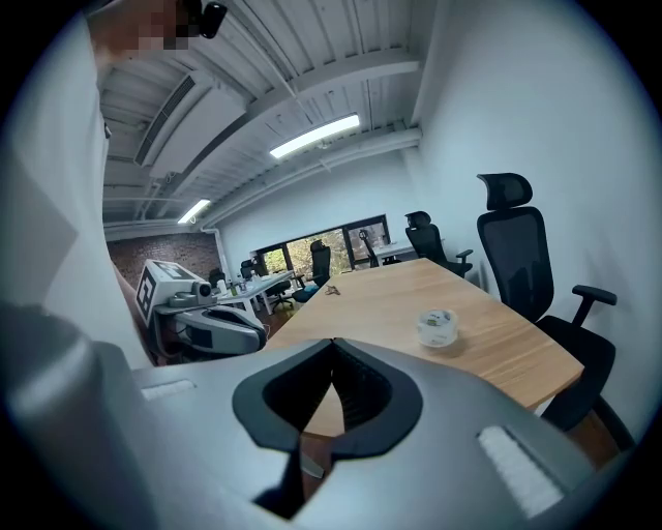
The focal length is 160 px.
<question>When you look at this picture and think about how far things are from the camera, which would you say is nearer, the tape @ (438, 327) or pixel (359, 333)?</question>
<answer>The tape @ (438, 327)</answer>
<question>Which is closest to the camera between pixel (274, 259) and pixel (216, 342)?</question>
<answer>Pixel (216, 342)</answer>
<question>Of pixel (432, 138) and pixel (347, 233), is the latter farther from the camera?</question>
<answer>Yes</answer>
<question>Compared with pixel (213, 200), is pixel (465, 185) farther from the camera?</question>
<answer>No</answer>
